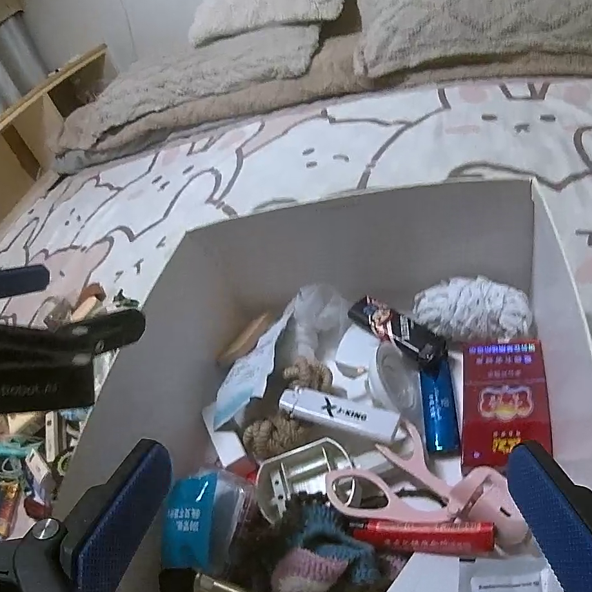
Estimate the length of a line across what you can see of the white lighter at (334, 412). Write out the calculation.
Actual size ≈ 8.1 cm
Edges: (280, 397), (403, 431)
Apparent size = √((403 - 280)² + (431 - 397)²) = 128 px
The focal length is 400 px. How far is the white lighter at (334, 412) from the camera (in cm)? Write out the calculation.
Depth = focal length × actual size / apparent size = 400 × 8.1 / 128 = 25.3 cm
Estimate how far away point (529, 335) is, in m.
0.255
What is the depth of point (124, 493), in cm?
7.9
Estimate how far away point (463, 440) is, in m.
0.224
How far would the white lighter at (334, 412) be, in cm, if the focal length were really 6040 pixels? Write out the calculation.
Depth = focal length × actual size / apparent size = 6040 × 8.1 / 128 = 382.2 cm
